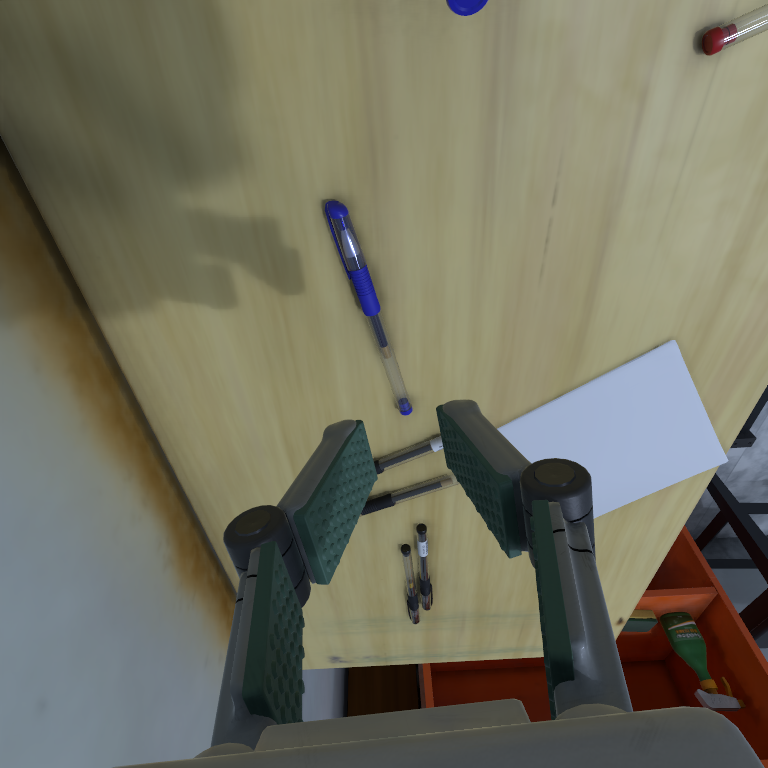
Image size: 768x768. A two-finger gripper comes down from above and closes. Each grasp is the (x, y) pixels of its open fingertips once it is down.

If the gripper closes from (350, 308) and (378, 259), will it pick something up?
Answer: No

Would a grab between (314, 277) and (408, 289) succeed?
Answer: Yes

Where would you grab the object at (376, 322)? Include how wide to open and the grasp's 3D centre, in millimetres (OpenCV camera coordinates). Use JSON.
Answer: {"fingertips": [[334, 293], [392, 275]], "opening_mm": 36, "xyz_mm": [-12, -57, 272]}

